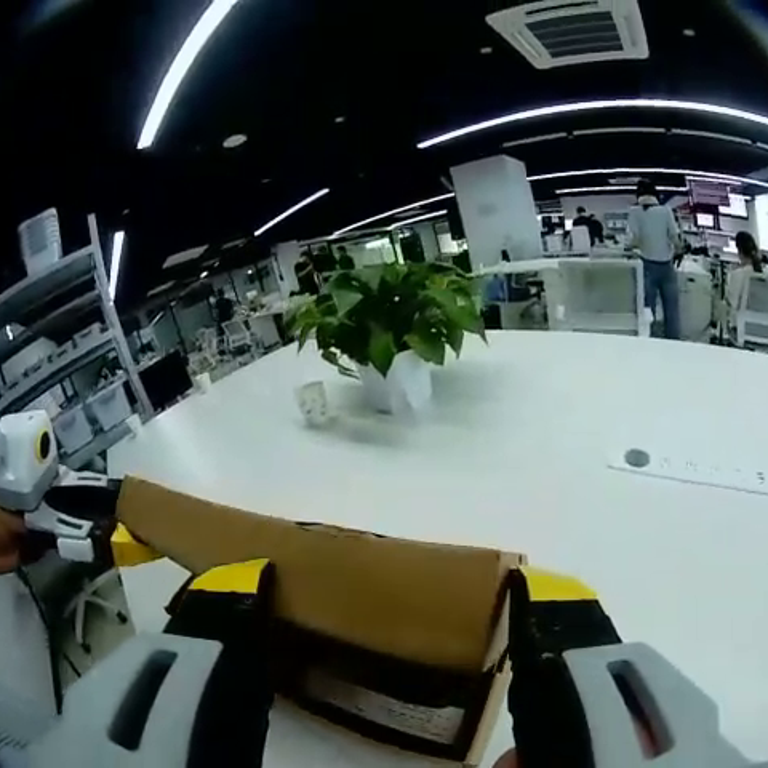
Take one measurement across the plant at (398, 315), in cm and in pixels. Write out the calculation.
Physical size ≈ 34.7 cm
Edges: (297, 335), (476, 301)
Size in the image = √((476 − 297)² + (335 − 301)²) = 182 px
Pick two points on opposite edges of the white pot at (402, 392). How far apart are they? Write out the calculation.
Physical size ≈ 13.8 cm
Edges: (363, 391), (428, 376)
Size in the image = √((428 − 363)² + (391 − 376)²) = 67 px
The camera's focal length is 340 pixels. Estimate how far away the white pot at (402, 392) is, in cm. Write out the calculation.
Distance from the camera = focal length × physical size ÷ size in the image = 340 × 13.8 ÷ 67 = 70.0 cm
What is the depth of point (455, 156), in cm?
412.4
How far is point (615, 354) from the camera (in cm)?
69.4
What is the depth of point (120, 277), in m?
4.04
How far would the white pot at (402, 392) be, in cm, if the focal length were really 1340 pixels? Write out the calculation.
Distance from the camera = focal length × physical size ÷ size in the image = 1340 × 13.8 ÷ 67 = 276.0 cm
